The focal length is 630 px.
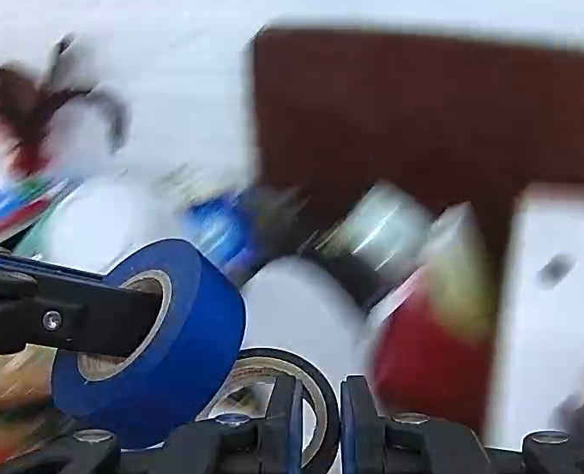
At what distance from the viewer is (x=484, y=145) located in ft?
1.78

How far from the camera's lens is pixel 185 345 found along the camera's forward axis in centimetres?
14.4

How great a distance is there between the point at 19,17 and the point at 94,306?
67.8 centimetres

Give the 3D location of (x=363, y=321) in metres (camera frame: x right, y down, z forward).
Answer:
(0.053, 0.063, 0.477)

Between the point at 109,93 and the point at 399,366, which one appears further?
the point at 109,93

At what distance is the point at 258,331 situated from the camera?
0.45 meters

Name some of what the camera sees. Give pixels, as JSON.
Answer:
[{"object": "small black tape roll", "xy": [306, 367]}]

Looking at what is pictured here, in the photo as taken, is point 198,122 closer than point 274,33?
No

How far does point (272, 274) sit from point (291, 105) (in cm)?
19.3

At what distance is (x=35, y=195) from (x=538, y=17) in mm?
581

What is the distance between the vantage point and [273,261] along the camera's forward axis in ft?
1.68

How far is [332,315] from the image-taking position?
0.45 m

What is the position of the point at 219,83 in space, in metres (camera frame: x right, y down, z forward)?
(-0.075, -0.156, 0.639)

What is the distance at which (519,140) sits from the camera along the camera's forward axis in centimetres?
52.8

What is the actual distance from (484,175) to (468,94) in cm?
7.4

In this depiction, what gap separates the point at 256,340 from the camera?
44.6 cm

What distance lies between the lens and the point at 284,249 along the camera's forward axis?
52.7 cm

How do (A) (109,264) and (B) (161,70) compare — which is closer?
(A) (109,264)
